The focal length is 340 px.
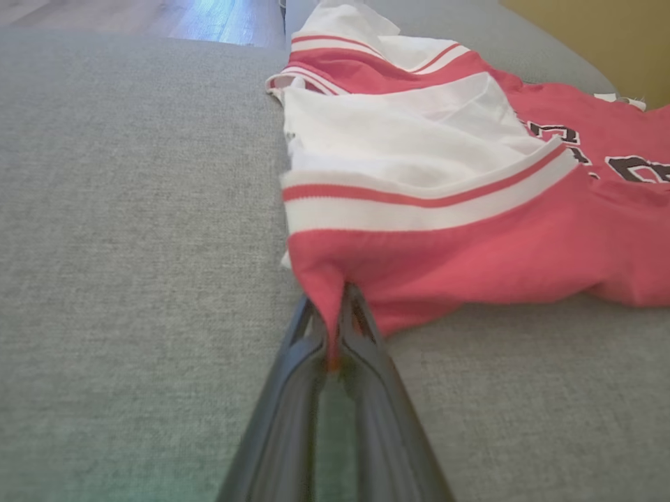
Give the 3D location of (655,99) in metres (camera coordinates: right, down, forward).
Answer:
(0.558, -0.265, 0.581)

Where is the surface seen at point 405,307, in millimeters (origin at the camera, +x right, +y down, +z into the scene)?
(23, 18, 109)

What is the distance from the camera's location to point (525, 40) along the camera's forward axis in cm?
58.2

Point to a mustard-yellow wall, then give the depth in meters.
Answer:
(652,49), 0.587 meters

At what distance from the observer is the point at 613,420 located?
10.5 cm

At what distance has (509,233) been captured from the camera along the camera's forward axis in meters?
0.13

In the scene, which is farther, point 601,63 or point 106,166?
point 601,63

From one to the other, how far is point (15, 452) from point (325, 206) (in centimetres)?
9.7

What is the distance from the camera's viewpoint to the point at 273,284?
0.376 feet

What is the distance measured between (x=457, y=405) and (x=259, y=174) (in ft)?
0.39

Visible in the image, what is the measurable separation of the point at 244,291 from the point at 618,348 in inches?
5.43

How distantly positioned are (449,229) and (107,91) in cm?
19.2

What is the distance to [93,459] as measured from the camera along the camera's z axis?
0.08 meters

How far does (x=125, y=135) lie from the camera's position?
0.510ft

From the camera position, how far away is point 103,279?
4.13 inches

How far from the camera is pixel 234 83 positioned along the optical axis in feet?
0.69

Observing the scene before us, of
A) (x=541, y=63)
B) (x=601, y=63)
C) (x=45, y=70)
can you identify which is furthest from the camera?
(x=601, y=63)

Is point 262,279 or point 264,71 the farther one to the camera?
point 264,71
